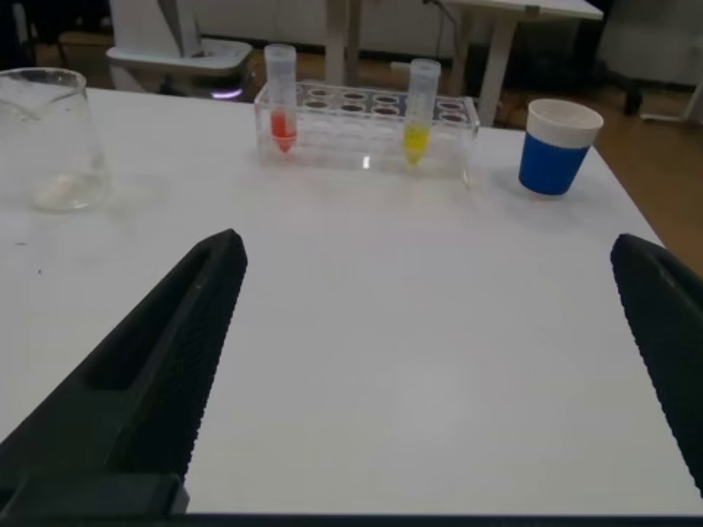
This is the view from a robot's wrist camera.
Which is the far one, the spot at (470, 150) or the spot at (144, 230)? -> the spot at (470, 150)
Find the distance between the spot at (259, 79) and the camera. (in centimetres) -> 282.3 cm
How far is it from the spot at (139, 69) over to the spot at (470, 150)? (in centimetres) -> 204.2 cm
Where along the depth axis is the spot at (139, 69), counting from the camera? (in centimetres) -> 213.4 cm
